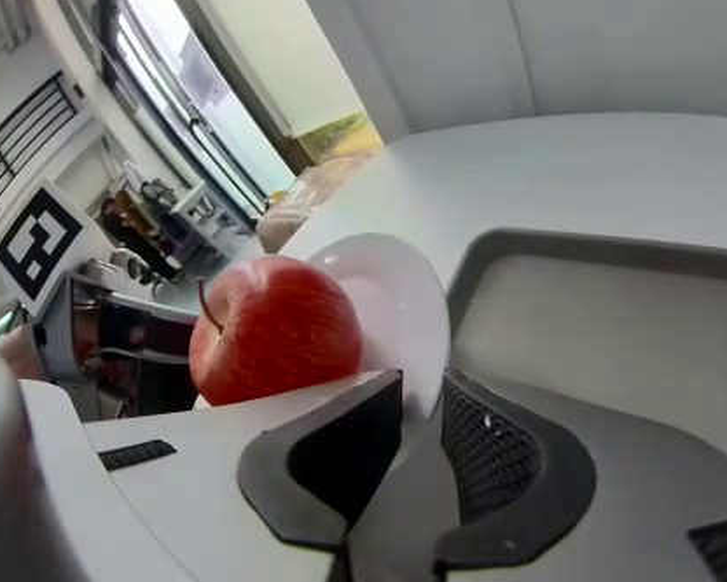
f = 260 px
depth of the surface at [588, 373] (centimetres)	11.4
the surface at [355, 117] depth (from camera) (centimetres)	99.5
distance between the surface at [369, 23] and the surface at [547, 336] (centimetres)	59.5
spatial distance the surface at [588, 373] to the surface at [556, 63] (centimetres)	46.7
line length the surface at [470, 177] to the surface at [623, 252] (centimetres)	21.6
